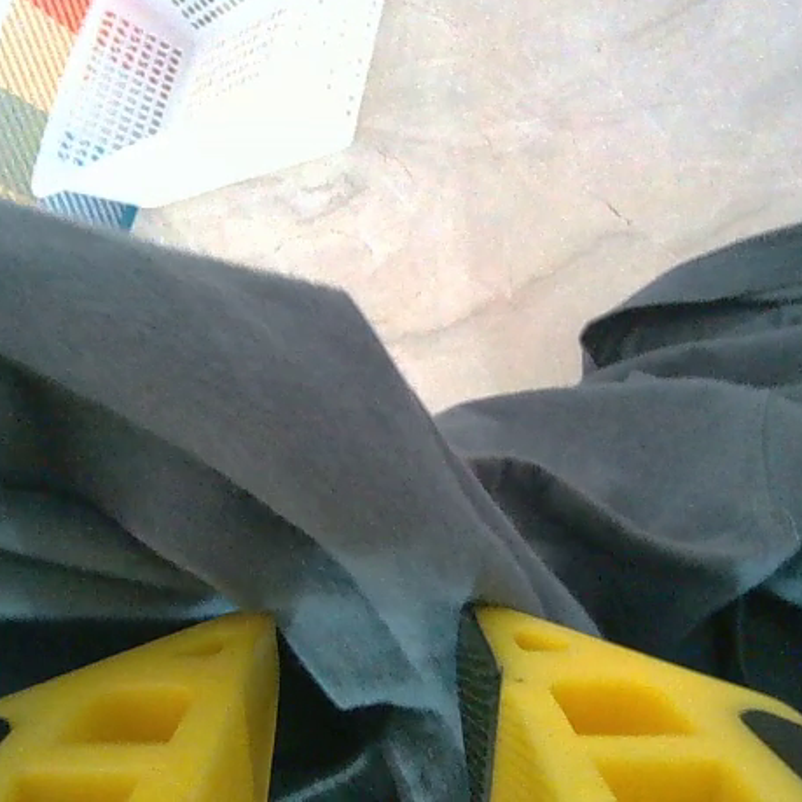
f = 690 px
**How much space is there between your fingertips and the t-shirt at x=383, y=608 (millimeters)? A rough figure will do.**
9 millimeters

